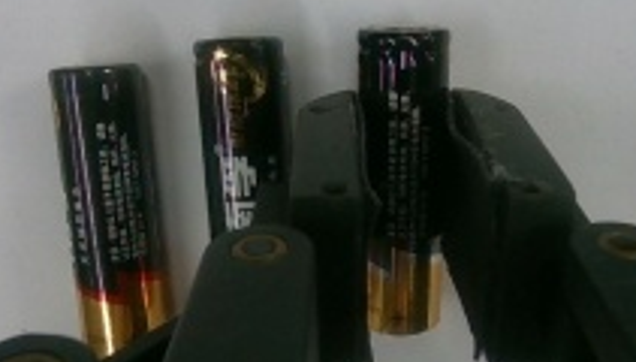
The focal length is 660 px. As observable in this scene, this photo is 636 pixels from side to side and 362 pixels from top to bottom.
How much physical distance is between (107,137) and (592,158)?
8.1 cm

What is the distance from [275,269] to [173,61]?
59 millimetres

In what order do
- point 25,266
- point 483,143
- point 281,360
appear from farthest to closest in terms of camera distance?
point 25,266 → point 483,143 → point 281,360

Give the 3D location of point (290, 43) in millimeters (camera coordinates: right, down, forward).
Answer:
(-4, -23, 111)

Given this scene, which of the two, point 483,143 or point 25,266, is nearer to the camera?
point 483,143

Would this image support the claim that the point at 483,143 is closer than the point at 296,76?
Yes

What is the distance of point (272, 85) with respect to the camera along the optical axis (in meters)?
0.10

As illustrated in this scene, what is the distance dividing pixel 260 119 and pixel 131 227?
1.13 inches

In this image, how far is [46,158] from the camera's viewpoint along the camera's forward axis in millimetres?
120

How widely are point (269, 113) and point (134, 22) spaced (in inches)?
1.23

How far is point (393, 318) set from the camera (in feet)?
0.32

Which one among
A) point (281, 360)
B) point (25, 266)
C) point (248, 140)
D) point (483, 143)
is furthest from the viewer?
point (25, 266)

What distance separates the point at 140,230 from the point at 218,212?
0.01 metres

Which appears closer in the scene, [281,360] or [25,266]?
[281,360]

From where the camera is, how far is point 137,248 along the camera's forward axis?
0.11 metres

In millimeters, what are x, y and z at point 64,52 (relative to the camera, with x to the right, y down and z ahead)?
(-44, -22, 115)

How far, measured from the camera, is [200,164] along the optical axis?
11.8cm

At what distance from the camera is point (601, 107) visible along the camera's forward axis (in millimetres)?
108

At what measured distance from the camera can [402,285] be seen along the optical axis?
94 mm

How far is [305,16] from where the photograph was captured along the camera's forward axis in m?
0.11

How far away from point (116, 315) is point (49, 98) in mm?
40

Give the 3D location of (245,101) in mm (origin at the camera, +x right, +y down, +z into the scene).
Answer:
(-11, -12, 101)

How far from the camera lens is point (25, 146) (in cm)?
12.0
